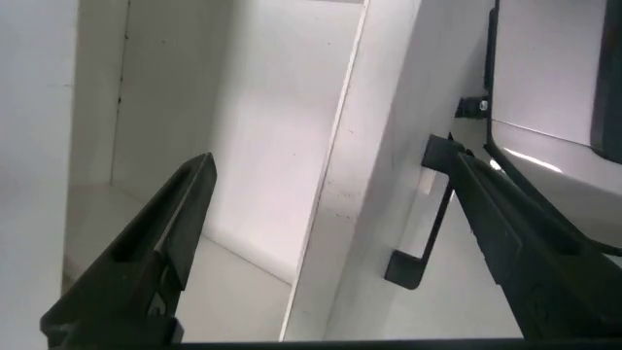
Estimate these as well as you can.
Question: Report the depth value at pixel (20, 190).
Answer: 190 mm

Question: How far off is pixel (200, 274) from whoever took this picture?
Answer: 338 mm

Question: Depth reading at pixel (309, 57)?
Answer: 300 mm

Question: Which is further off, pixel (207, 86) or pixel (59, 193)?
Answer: pixel (207, 86)

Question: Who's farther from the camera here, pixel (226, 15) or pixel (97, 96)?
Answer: pixel (97, 96)

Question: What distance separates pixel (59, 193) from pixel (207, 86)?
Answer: 197 mm

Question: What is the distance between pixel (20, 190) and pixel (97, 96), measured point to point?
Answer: 249 mm

